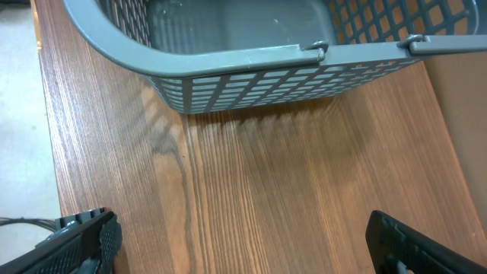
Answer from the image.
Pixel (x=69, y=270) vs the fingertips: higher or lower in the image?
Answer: In the image, pixel (x=69, y=270) appears lower than the fingertips.
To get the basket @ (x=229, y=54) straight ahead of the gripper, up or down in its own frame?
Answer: You'd move up.
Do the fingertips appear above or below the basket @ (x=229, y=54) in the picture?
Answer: The fingertips appear below the basket @ (x=229, y=54) in the picture.
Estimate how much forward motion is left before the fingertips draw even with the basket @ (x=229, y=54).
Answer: 11.0 centimetres along the approach axis.
